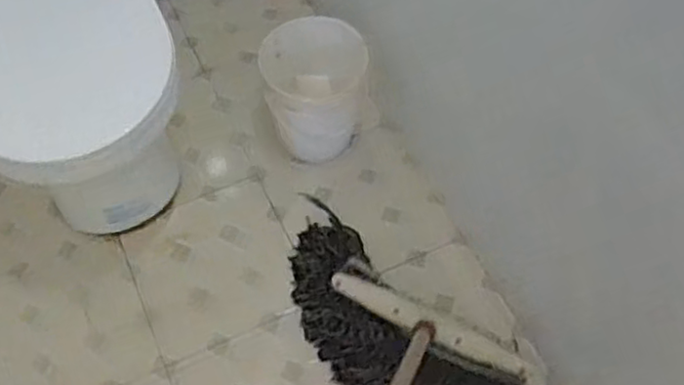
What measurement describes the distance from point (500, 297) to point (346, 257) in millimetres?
280

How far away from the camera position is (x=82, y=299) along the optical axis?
1.252 meters

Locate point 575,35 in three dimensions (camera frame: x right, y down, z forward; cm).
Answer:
(32.8, -22.3, 102.7)

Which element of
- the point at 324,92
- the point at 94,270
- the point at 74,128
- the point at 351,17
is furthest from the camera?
the point at 351,17

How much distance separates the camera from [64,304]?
124.6 cm

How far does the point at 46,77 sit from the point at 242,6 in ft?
2.134

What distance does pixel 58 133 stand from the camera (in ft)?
3.738

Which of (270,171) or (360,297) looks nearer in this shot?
(360,297)

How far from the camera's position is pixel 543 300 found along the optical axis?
1.207 metres

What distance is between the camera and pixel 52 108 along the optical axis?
1.133m

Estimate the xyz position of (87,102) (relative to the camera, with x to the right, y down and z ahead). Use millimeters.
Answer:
(-431, -153, 1144)

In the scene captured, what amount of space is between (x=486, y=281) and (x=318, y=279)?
30.4cm

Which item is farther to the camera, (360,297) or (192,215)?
(192,215)

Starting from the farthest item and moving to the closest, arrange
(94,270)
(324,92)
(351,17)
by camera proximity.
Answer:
1. (351,17)
2. (324,92)
3. (94,270)

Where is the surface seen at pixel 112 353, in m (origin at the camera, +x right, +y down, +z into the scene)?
(-0.405, 0.283, 1.195)

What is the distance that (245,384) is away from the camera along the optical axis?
118.1 centimetres

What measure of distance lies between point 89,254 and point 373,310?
1.814 feet

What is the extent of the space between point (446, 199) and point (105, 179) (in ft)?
2.150

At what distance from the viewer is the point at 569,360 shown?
118.4cm

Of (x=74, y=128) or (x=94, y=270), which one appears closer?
(x=74, y=128)

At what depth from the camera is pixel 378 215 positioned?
4.490 feet

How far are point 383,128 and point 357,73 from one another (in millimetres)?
140

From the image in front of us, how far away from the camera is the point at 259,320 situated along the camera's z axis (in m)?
1.239
